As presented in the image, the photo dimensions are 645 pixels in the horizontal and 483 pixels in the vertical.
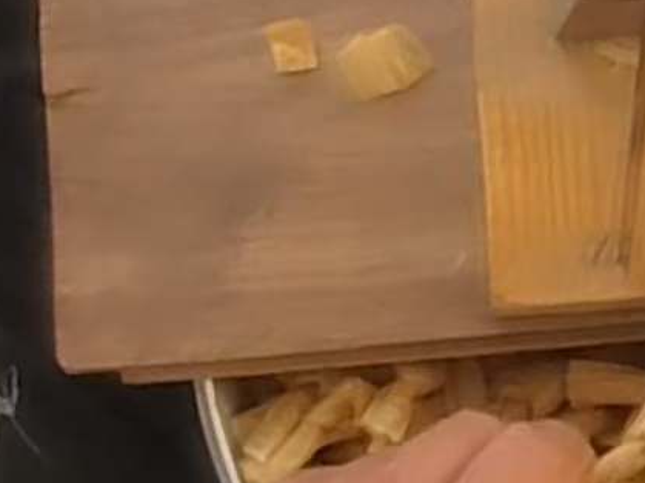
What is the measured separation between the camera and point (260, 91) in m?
0.388

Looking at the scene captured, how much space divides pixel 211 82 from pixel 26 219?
8.8 centimetres

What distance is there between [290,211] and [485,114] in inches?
2.85

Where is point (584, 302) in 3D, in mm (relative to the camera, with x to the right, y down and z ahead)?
(79, 18, 349)

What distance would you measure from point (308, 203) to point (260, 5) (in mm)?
69

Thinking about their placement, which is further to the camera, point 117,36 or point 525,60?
point 117,36

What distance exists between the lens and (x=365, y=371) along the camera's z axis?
0.393 metres

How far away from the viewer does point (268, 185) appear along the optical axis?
384 mm

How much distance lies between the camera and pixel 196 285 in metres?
0.380

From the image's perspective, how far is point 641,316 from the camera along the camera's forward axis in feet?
1.164

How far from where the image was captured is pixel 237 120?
387 millimetres

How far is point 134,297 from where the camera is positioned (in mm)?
380

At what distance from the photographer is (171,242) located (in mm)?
382

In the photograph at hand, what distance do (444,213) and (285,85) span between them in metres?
0.068

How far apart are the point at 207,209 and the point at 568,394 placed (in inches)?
5.48

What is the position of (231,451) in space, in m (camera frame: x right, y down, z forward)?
(-0.030, 0.071, 0.390)

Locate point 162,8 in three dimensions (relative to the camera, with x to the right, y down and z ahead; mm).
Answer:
(-54, -79, 393)

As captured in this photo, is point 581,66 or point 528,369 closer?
point 581,66

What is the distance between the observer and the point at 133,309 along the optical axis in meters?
0.379
